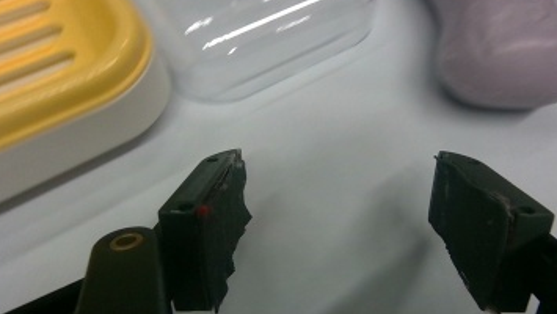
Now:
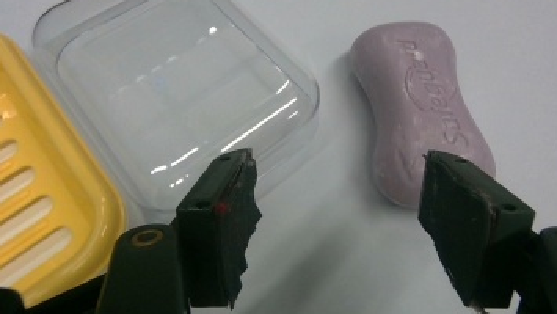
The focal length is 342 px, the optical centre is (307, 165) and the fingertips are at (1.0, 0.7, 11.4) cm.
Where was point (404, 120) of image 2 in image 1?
out of view
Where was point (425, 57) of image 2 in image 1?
out of view
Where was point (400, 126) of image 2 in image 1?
[477, 2]
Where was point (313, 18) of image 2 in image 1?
out of view
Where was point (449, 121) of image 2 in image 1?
out of view
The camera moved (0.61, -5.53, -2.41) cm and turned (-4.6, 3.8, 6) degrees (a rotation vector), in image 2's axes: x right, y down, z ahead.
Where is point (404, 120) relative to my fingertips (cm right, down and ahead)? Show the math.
Same point in image 1: out of view, so can't triangulate
Depth ~ 14.0 cm
Right of the camera = (x - centre x) * depth / focal length = (404 - 307) * 14.0 / 342 = 4.0 cm
Down from the camera = (y - centre y) * depth / focal length = (120 - 165) * 14.0 / 342 = -1.8 cm
Offset = (right, down, depth) - fingertips = (4.0, -1.8, 14.0) - (1.0, 0.7, 11.4) = (3.0, -2.5, 2.6) cm
Between the fingers? no
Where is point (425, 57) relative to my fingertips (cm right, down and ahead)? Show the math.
Same point in image 1: out of view, so can't triangulate
Depth ~ 15.1 cm
Right of the camera = (x - centre x) * depth / focal length = (425 - 307) * 15.1 / 342 = 5.2 cm
Down from the camera = (y - centre y) * depth / focal length = (57 - 165) * 15.1 / 342 = -4.8 cm
Offset = (right, down, depth) - fingertips = (5.2, -4.8, 15.1) - (1.0, 0.7, 11.4) = (4.2, -5.5, 3.7) cm
Between the fingers? no
